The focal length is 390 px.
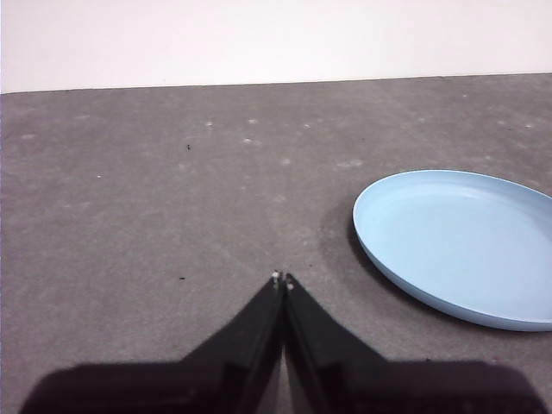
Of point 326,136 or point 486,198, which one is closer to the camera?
point 486,198

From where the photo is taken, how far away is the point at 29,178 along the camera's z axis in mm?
421

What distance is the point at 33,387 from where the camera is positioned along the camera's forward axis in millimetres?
222

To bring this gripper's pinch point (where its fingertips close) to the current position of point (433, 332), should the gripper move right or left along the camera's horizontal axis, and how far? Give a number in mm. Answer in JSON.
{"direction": "right", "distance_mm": 101}

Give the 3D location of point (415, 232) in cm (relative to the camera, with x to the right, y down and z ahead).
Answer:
(11.8, 2.2, 34.9)

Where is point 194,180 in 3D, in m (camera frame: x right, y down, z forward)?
(-0.096, -0.030, 0.428)

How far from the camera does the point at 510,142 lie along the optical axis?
0.538 m

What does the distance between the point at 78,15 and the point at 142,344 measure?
1.998ft

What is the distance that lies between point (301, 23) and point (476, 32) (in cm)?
35.5

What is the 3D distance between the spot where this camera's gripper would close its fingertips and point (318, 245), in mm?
208

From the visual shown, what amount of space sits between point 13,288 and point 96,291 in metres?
0.061

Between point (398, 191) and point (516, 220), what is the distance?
0.354ft

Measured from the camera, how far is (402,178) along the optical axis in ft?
1.287

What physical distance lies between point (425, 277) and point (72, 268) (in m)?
0.273

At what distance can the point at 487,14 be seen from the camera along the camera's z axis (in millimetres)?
761

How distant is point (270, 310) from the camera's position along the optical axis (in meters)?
0.102

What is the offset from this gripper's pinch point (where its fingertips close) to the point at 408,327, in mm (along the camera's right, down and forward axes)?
(85, 54, 133)

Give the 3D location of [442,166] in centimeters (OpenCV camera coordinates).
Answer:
(19.4, -5.0, 47.5)

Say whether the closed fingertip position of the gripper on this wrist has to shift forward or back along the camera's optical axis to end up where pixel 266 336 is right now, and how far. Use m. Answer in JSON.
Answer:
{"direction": "back", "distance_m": 0.042}

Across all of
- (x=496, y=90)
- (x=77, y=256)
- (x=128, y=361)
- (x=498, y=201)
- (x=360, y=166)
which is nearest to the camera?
(x=128, y=361)

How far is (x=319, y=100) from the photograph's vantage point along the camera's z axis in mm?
672

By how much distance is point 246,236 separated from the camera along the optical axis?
0.345 meters

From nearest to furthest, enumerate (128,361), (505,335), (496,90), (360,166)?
(128,361)
(505,335)
(360,166)
(496,90)

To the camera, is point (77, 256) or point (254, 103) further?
point (254, 103)

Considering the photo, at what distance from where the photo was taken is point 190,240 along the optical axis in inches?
13.37

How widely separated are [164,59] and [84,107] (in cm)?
16.7
